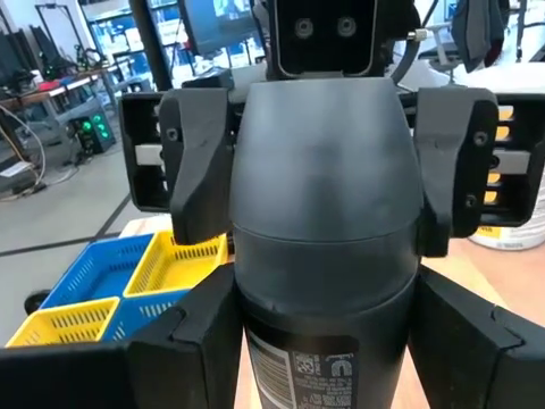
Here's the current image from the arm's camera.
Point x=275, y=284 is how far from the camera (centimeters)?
8.2 cm
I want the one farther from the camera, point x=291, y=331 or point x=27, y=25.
point x=27, y=25
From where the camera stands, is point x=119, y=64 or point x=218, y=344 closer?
point x=218, y=344
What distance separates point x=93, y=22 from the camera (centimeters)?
477.4 cm
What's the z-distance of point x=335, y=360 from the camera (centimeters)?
8.4 cm
